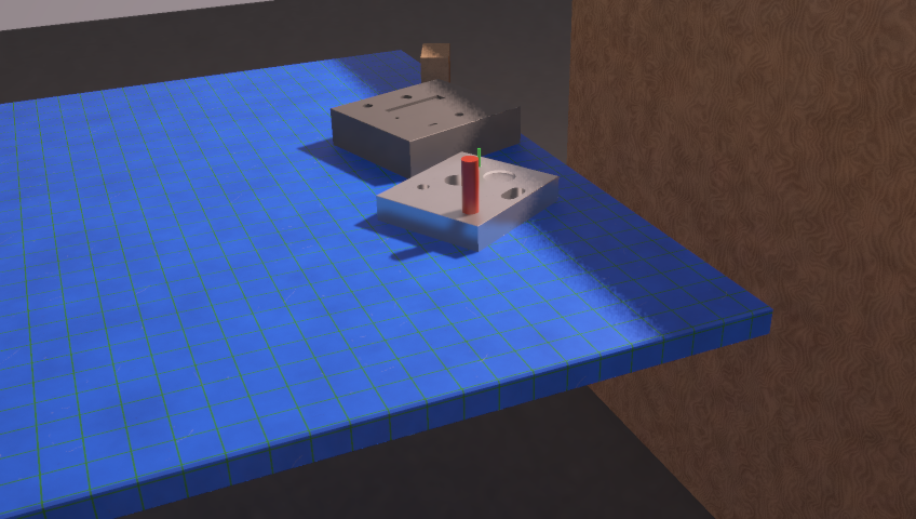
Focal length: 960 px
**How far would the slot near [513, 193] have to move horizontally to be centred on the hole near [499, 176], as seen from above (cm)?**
approximately 5.0 cm

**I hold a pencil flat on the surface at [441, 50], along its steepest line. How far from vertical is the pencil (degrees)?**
approximately 90 deg

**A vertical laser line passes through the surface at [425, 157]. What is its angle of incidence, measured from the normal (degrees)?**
approximately 90 deg

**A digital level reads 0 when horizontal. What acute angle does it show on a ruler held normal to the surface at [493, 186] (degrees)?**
approximately 86 deg

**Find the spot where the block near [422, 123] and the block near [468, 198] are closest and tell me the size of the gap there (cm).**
approximately 2.8 cm

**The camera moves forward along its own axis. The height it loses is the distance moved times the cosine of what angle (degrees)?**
approximately 62 deg

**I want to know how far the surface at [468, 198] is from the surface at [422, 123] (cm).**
approximately 23.1 cm

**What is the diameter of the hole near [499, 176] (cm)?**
approximately 3.7 cm

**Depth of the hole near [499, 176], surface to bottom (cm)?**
approximately 0.3 cm

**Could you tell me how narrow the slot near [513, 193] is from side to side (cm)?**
approximately 1.8 cm

